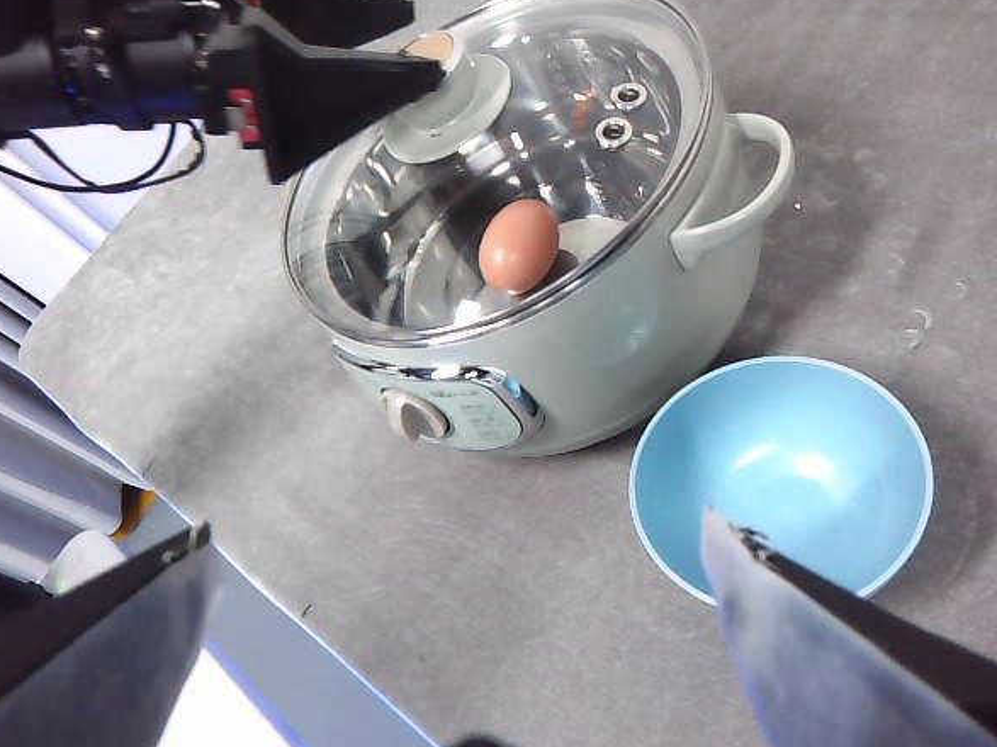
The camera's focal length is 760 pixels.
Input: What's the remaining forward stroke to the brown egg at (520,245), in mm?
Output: 309 millimetres from the fingertips.
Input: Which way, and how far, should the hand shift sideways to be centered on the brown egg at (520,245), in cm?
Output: 3.1 centimetres to the right.
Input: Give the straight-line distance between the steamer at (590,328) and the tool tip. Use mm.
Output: I'd put it at 219 millimetres.
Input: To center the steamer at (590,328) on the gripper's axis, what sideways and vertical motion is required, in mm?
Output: The gripper should go 55 millimetres to the right and 23 millimetres down.
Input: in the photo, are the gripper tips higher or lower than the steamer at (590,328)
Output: In the photo, the gripper tips appear lower than the steamer at (590,328).
